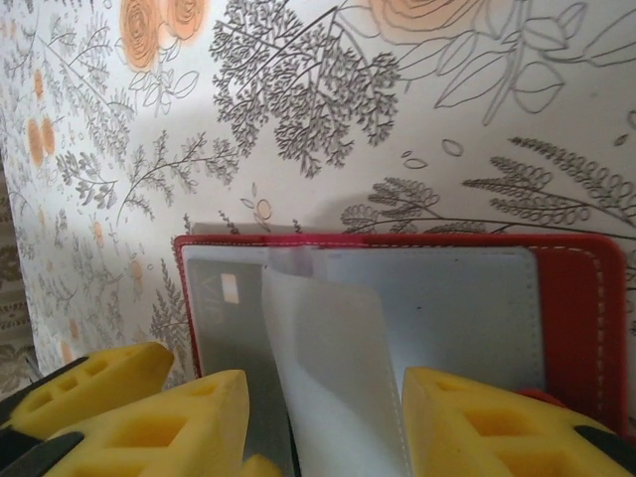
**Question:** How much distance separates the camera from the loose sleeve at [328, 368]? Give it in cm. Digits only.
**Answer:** 9.9

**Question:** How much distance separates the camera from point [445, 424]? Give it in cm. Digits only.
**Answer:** 6.5

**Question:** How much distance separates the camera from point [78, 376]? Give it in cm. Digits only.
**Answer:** 17.2

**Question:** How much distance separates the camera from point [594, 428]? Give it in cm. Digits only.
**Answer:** 6.2

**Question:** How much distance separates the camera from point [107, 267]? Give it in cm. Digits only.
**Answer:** 25.8

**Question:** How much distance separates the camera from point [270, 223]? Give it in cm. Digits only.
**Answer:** 13.9

